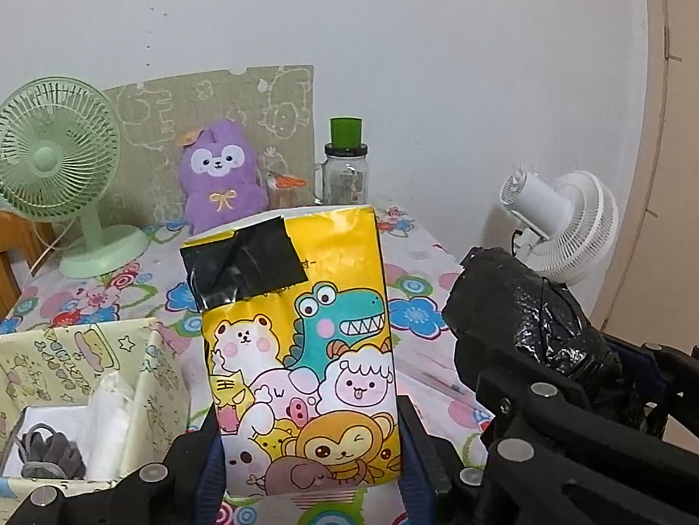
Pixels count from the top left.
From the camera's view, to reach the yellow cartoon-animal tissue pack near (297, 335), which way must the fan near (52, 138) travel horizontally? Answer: Right
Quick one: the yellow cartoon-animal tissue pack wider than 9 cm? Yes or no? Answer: No
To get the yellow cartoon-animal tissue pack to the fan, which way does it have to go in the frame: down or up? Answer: Up
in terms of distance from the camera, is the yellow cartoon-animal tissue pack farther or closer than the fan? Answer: Closer
